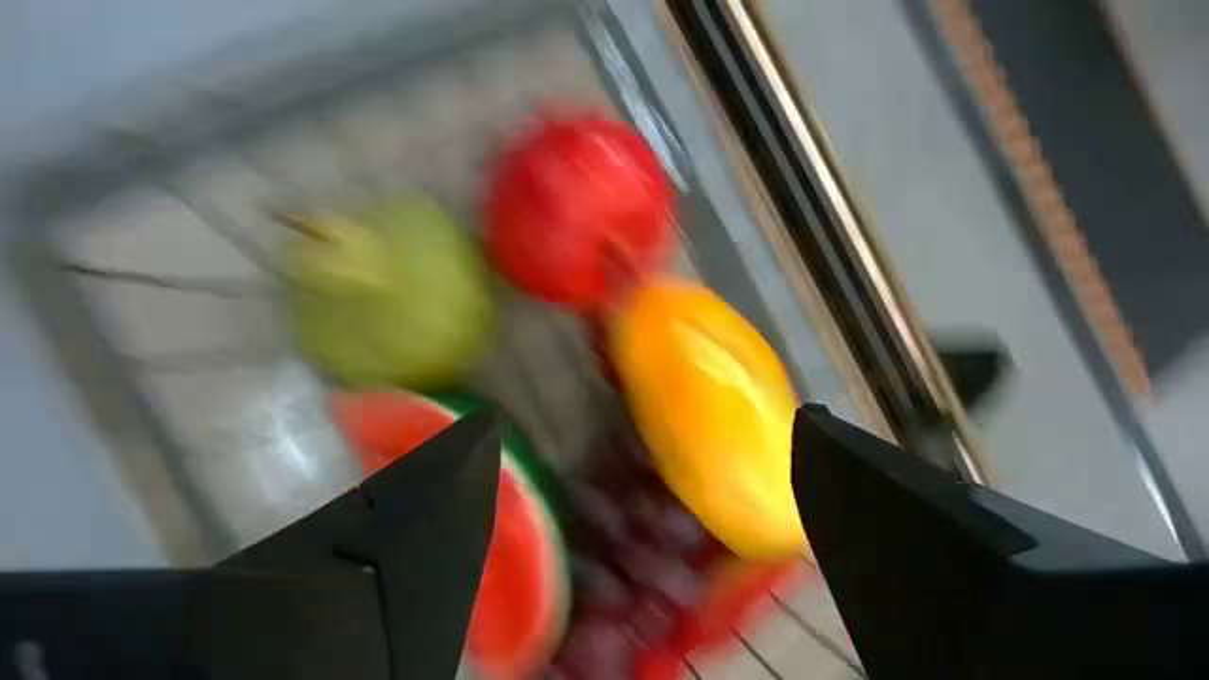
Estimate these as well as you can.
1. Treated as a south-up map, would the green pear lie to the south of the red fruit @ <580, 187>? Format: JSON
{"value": "no"}
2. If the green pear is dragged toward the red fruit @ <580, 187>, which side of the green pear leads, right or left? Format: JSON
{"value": "right"}
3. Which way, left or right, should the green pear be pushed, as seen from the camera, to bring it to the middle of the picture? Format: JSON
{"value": "right"}
